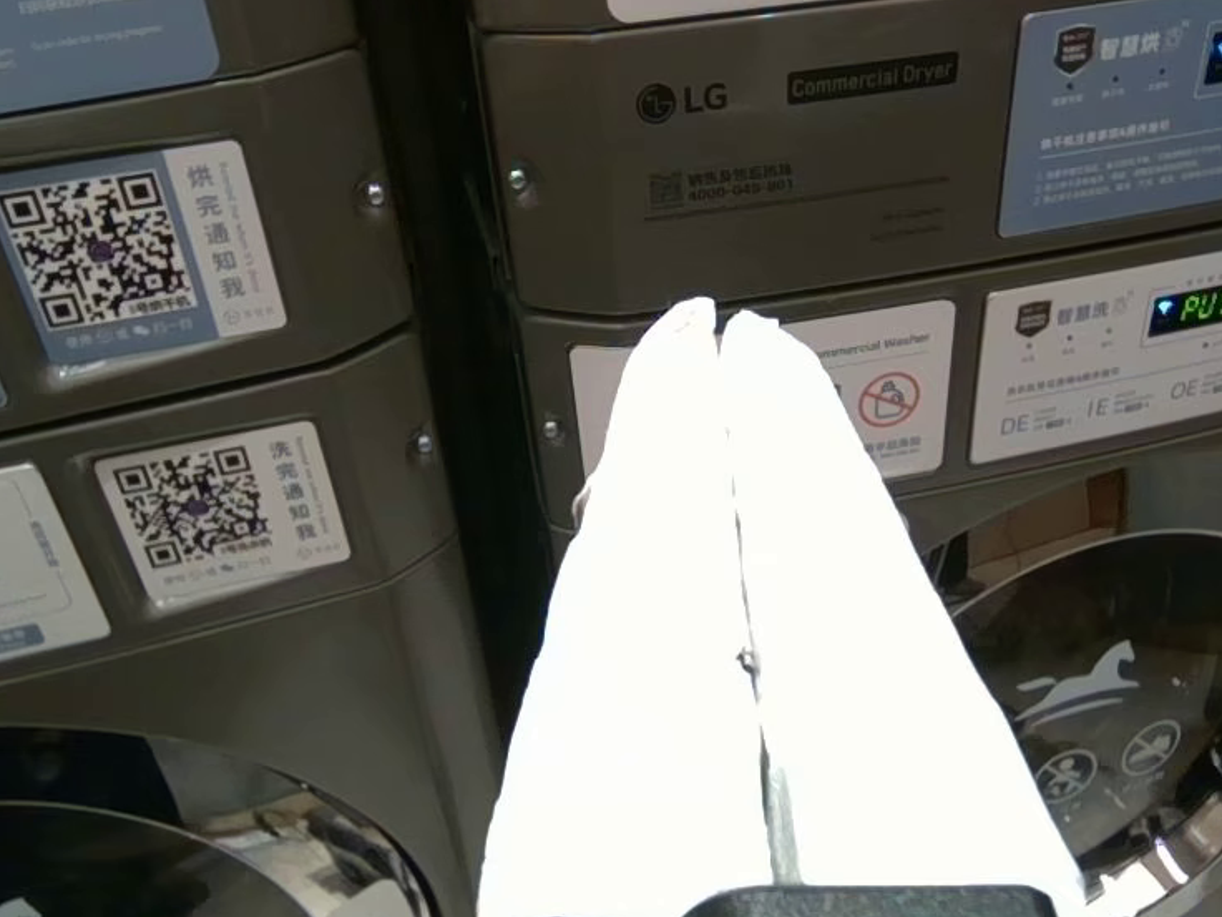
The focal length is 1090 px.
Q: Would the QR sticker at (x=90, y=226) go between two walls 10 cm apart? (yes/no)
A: Yes
